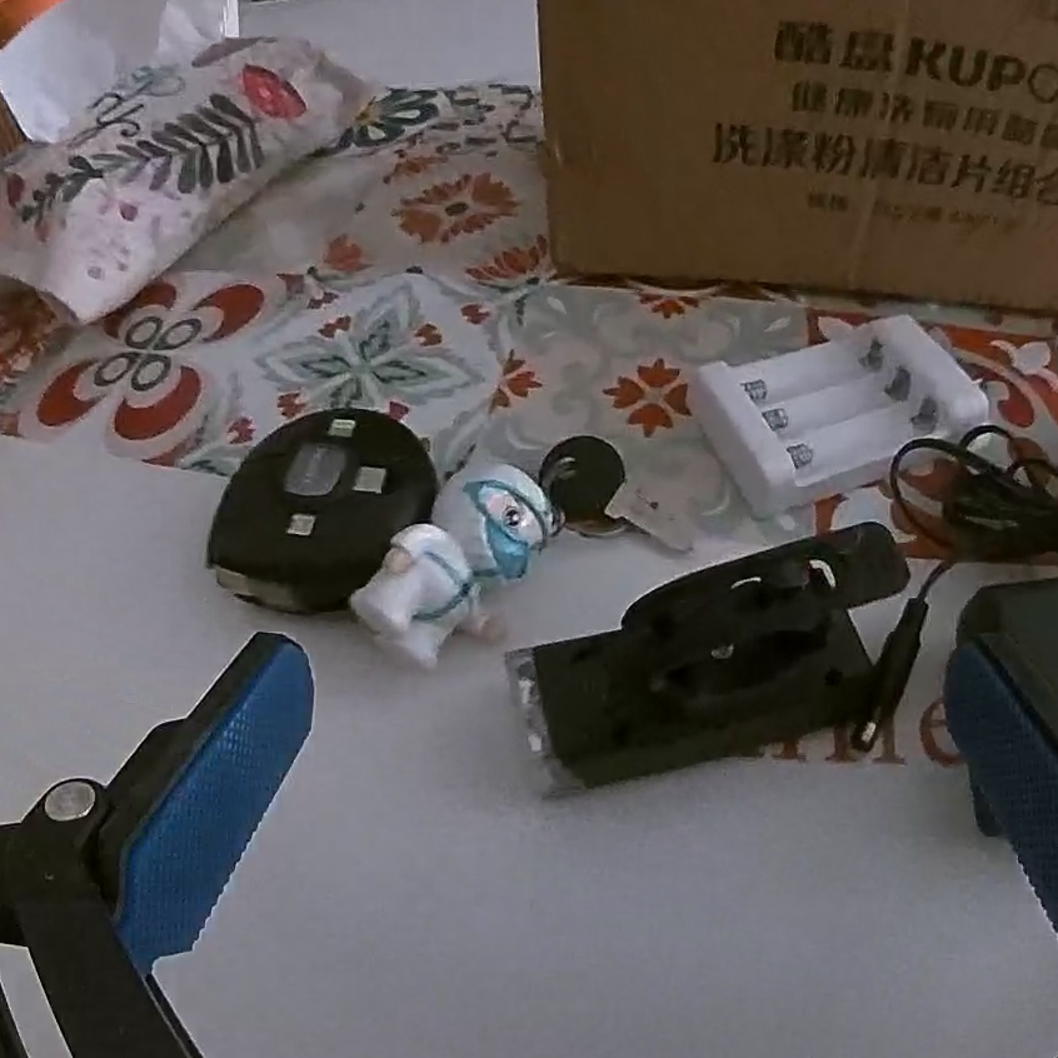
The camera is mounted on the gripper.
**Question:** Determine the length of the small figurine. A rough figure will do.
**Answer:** 48 millimetres

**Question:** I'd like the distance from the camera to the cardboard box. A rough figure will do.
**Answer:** 186 millimetres

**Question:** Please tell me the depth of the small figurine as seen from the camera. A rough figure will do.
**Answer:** 162 millimetres

